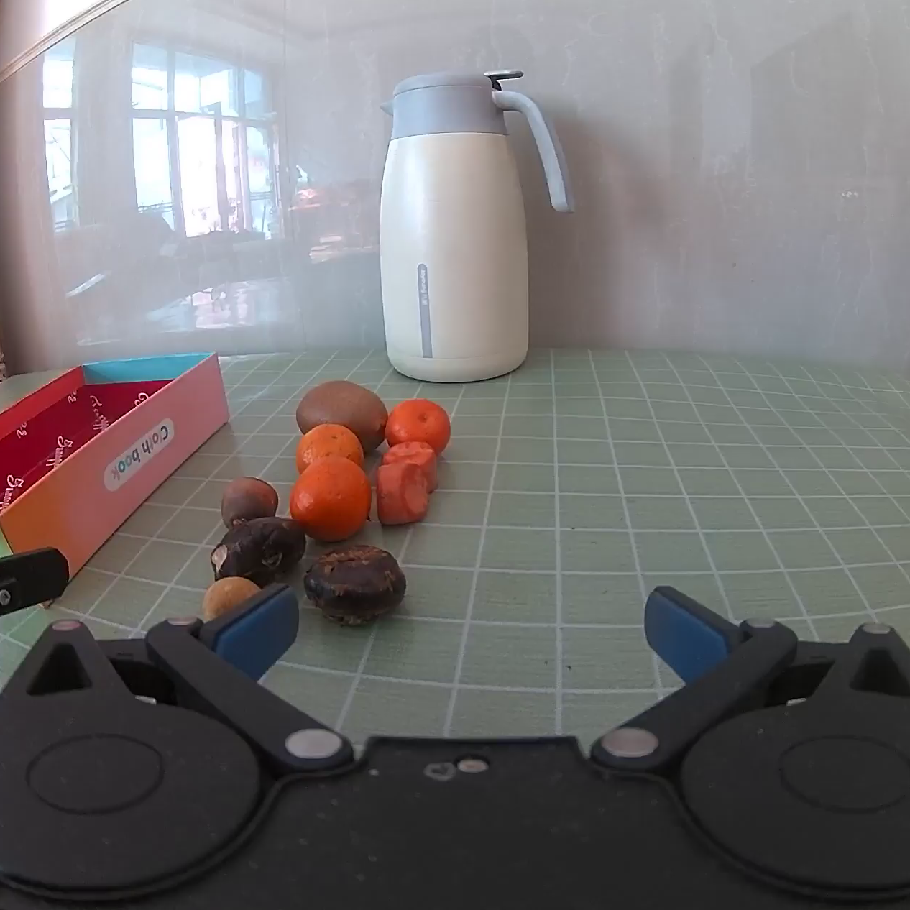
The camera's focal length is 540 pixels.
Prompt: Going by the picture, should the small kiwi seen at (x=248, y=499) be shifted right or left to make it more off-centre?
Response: left

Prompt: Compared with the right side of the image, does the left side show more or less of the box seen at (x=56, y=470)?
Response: more

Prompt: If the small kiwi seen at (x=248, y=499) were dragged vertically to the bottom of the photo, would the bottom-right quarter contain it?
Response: no

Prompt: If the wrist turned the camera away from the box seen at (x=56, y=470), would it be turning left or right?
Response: right

